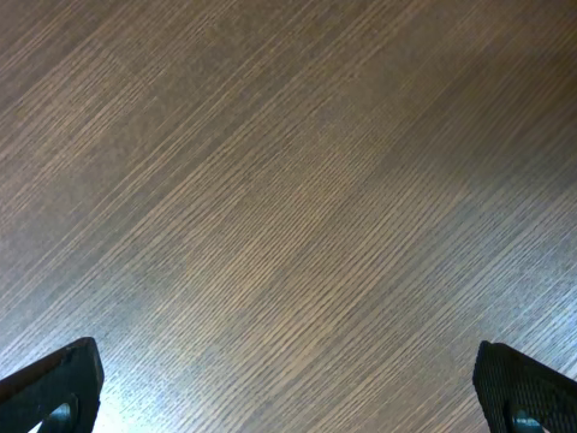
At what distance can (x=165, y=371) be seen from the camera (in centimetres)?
25.4

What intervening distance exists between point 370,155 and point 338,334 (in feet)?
0.382

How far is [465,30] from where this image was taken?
0.251 meters

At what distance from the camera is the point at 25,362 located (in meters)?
0.260

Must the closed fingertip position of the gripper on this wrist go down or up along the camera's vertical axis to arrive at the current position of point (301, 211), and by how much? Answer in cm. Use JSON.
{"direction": "up", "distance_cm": 3.8}

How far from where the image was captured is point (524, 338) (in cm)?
23.9

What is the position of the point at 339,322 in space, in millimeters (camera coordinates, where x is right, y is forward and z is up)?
(33, 247, -68)

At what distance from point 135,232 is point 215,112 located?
9.6 centimetres

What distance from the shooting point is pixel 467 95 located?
249 millimetres

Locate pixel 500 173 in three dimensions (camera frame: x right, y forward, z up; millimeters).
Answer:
(136, 245, 27)

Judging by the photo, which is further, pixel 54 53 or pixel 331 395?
pixel 54 53

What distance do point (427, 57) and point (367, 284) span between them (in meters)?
0.153

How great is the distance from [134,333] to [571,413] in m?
0.247

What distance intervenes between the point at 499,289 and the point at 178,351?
0.209m

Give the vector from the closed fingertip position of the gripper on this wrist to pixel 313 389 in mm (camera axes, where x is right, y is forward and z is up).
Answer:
(14, 152, -75)

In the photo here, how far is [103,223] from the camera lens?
0.261 meters

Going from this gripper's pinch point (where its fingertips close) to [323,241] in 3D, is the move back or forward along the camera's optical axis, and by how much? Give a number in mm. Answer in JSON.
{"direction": "forward", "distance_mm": 156}

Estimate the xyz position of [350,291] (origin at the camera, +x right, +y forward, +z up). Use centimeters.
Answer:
(4.0, 24.8, -4.8)

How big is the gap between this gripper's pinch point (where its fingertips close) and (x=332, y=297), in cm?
15.7

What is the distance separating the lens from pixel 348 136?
9.95 inches

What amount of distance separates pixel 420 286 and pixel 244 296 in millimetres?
112

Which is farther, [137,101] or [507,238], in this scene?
[137,101]

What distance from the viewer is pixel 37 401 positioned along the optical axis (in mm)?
72

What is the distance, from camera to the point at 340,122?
253 millimetres
